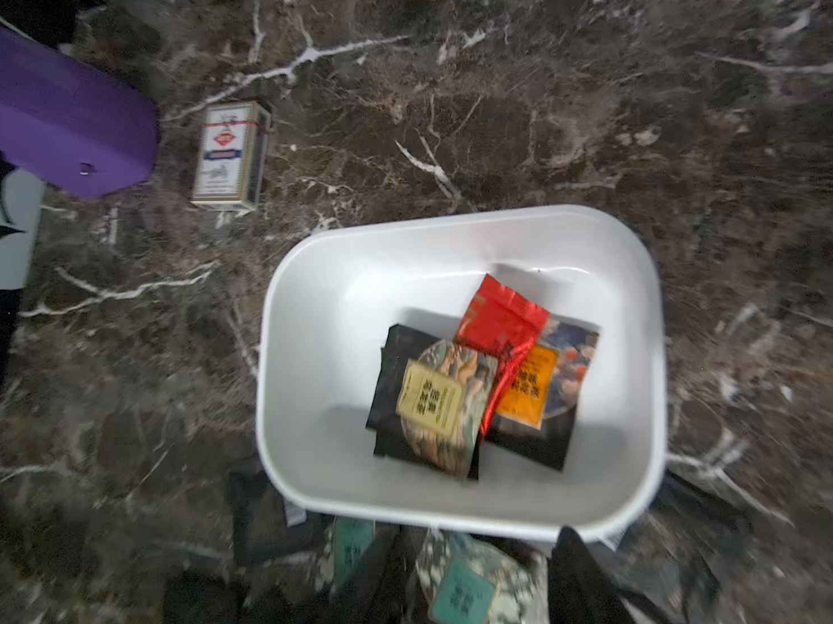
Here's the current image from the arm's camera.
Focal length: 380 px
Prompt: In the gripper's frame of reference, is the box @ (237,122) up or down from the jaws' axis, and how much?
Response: up 8.7 centimeters

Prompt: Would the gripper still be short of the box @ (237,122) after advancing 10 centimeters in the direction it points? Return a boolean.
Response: true

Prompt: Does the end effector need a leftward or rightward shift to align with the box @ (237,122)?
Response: left

